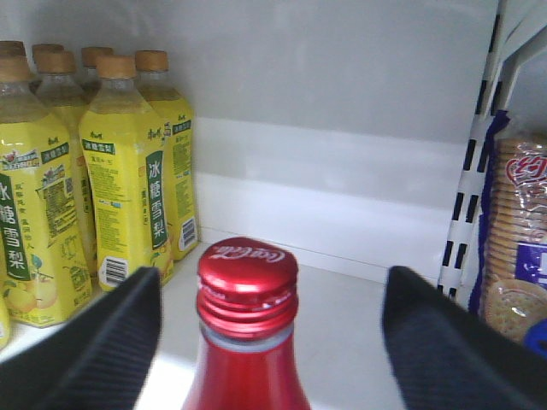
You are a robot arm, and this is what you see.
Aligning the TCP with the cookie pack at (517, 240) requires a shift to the right.
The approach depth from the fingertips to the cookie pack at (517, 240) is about 16.9 cm.
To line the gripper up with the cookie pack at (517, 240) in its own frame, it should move 17.6 cm right and 6.9 cm down.
